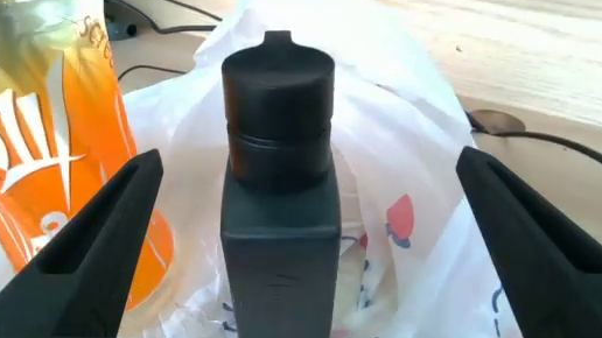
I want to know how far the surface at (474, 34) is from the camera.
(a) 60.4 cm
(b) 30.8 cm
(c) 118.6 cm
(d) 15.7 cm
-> b
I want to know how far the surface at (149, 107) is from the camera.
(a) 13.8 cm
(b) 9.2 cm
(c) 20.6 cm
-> c
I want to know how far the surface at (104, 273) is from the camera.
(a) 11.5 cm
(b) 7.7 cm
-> b
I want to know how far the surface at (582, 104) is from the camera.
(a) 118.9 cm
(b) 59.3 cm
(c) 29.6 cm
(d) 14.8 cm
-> c
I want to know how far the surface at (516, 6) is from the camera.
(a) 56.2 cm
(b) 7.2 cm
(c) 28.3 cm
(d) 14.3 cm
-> c
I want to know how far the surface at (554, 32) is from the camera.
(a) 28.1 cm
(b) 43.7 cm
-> a
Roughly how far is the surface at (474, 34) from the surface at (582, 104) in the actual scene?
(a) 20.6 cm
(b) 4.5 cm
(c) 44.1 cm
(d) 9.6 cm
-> d
